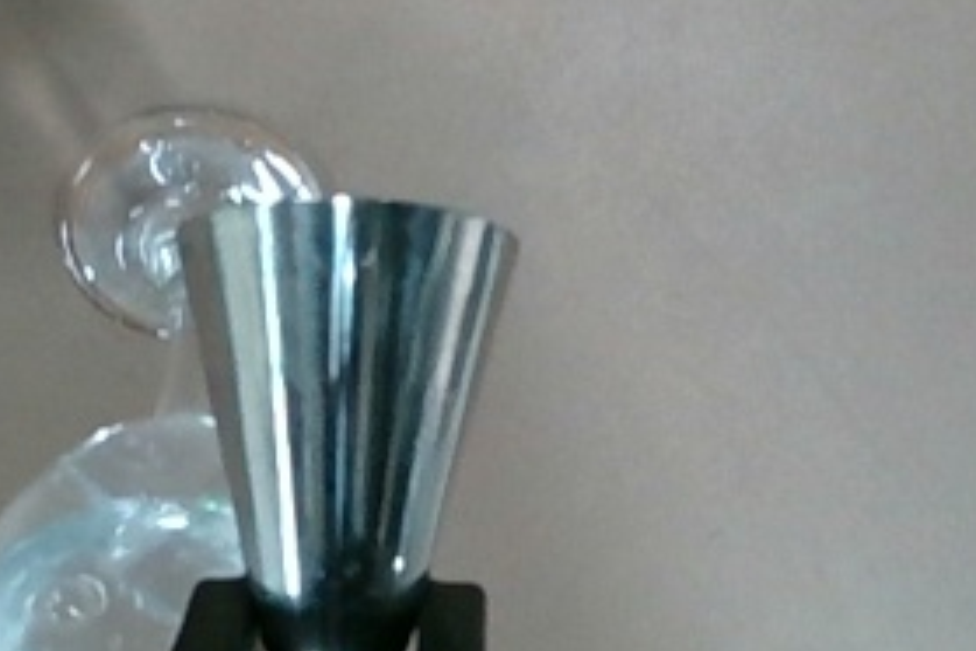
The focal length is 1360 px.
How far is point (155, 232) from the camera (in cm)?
35.2
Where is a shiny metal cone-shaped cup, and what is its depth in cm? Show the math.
Position in the image: (344, 313)
Opposite edges: (339, 197), (410, 622)
Apparent size = √((410 - 339)² + (622 - 197)²) = 431 px
Actual size ≈ 4.6 cm
Depth = focal length · actual size / apparent size = 1360 · 4.6 / 431 = 14.5 cm
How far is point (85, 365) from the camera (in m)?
0.376
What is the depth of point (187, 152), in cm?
34.4
